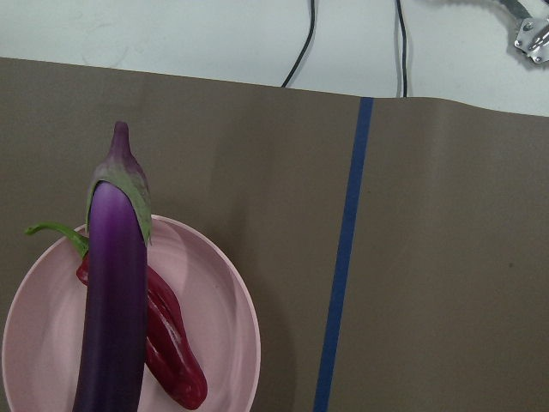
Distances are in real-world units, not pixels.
Can you measure the spot at pixel x=358, y=170 to the spot at pixel x=292, y=136?

60 millimeters

is the camera less than 500 millimeters away from the spot at pixel x=50, y=179
(Y/N)

Y

How far is the spot at pixel x=16, y=135 located from the spot at pixel x=50, y=179?

57 millimeters

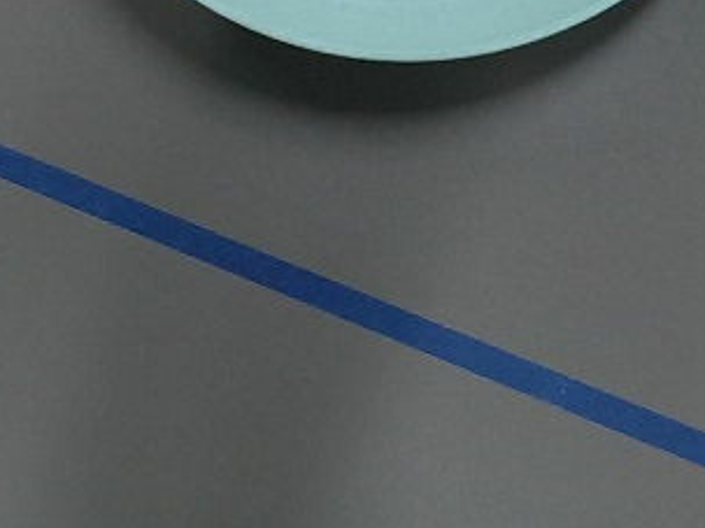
Can you measure the spot at pixel x=324, y=345 to the spot at pixel x=564, y=63?

116 millimeters

is the camera less than 140 millimeters away from the spot at pixel x=410, y=270
(Y/N)

N

How far is the spot at pixel x=166, y=336 located from the spot at pixel x=247, y=126?

72 millimeters

